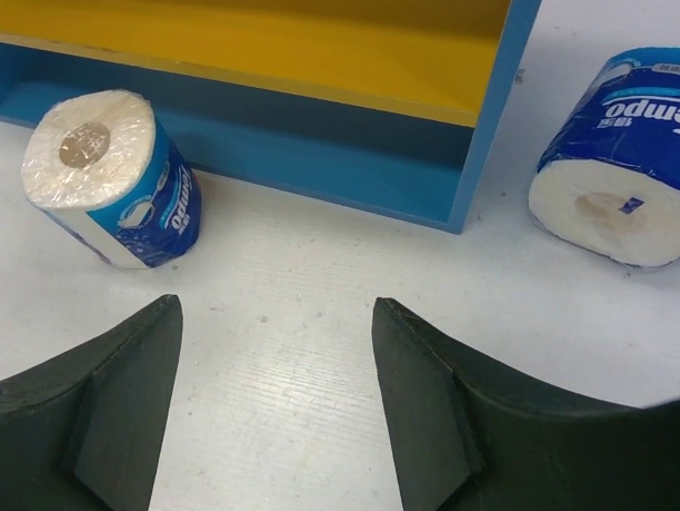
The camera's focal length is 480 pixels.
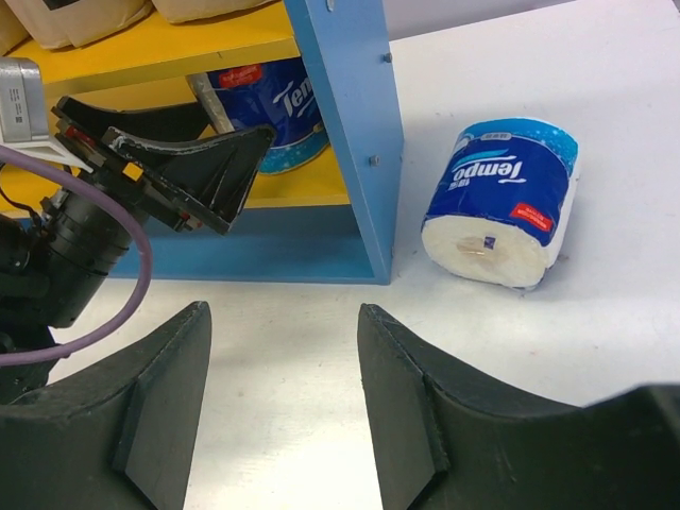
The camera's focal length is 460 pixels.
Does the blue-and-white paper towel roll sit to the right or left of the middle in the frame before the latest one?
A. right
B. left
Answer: A.
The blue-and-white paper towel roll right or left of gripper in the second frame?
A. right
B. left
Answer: A.
